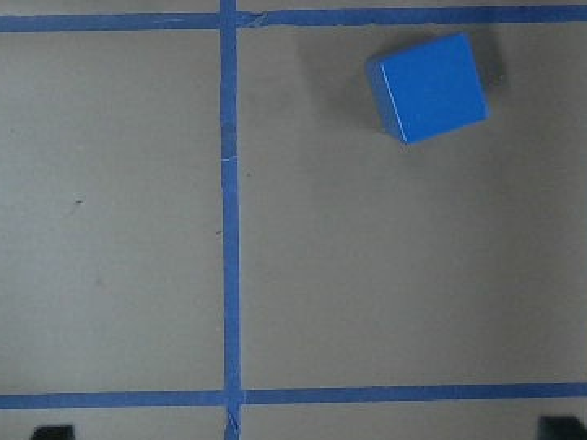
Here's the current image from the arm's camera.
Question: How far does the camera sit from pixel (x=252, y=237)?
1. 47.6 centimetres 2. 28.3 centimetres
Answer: 1.

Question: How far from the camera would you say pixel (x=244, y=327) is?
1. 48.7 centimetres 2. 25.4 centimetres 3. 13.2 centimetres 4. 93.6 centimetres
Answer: 1.

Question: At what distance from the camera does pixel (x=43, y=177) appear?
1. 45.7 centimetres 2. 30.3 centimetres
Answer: 1.

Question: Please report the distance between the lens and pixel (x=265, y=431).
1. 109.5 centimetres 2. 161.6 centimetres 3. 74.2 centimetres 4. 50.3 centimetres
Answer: 4.

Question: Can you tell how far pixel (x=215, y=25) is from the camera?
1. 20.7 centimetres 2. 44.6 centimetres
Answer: 2.

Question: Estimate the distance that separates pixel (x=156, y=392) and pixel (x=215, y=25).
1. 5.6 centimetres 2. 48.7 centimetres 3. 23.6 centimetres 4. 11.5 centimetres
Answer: 3.

